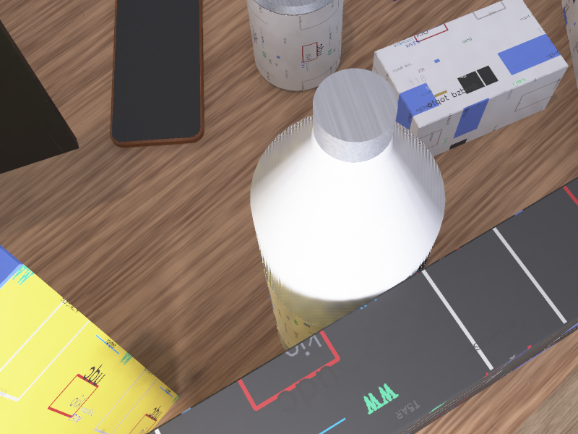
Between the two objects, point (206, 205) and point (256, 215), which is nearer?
point (256, 215)

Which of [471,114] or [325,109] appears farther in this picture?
[471,114]

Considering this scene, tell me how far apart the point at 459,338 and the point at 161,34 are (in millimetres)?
427

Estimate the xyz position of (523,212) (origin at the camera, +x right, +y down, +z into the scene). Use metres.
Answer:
(0.108, -0.002, 0.340)

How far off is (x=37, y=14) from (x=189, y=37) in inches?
5.75

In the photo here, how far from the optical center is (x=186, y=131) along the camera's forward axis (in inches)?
23.74

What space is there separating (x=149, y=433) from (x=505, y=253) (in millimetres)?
175

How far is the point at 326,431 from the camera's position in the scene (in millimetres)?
306

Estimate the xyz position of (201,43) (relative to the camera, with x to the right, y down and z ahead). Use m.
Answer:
(-0.075, -0.151, 0.637)

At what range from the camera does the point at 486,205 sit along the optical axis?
0.577 meters

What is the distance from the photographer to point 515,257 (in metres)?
0.332

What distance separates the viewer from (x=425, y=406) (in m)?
0.309

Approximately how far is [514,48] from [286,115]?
0.187 metres

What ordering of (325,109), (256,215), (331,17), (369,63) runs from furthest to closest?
(369,63) → (331,17) → (256,215) → (325,109)

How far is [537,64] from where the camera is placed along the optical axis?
54.8 centimetres

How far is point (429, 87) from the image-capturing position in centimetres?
54.4

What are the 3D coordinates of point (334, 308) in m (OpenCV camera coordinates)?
(0.022, 0.043, 0.348)

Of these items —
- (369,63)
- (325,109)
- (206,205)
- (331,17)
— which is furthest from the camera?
(369,63)

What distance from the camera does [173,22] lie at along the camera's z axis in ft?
2.113

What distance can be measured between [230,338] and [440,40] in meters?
0.275

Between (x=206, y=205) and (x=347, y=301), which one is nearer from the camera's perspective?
(x=347, y=301)

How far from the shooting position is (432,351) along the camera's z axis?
31.7 cm

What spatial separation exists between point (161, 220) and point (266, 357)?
13.8cm
